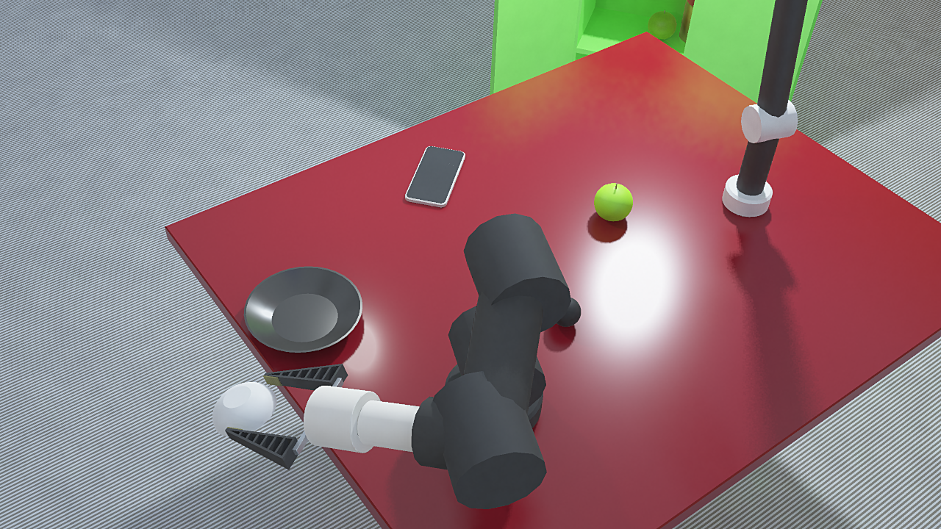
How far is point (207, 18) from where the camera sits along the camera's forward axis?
10.272 feet

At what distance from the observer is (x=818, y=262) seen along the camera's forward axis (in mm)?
1523

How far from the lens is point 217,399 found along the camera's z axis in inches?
81.69

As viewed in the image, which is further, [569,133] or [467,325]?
[569,133]

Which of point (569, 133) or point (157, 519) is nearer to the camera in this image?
point (569, 133)

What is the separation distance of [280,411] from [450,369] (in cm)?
81.1

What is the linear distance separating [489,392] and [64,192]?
1854 mm

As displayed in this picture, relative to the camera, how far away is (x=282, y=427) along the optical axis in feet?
6.659

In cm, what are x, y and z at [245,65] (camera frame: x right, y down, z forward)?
(-66.8, -58.9, 294.9)

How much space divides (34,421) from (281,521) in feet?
1.877

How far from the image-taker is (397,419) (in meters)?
1.068

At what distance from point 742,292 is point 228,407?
2.496 feet

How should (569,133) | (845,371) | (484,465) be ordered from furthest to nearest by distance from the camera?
1. (569,133)
2. (845,371)
3. (484,465)

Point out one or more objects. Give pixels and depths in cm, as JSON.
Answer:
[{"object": "bowl", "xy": [244, 407], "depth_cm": 116.7}, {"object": "plate", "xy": [303, 309], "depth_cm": 141.7}]

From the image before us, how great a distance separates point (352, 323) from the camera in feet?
4.521

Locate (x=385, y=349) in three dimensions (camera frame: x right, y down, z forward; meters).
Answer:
(-0.117, 0.117, 1.375)

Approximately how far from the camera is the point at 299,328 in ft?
4.565

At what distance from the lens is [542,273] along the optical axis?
3.560 feet
